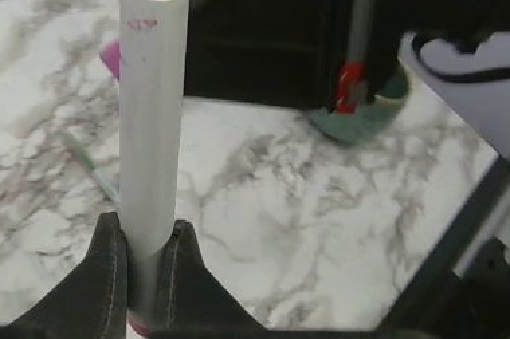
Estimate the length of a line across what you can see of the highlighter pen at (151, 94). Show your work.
Real span ≈ 1.2 cm
Endpoints: (120, 93), (182, 95)
Span in the image = sqrt((182 - 120)^2 + (95 - 93)^2) = 62 px
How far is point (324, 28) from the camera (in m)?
0.187
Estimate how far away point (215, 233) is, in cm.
48.6
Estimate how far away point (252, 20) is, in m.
0.199
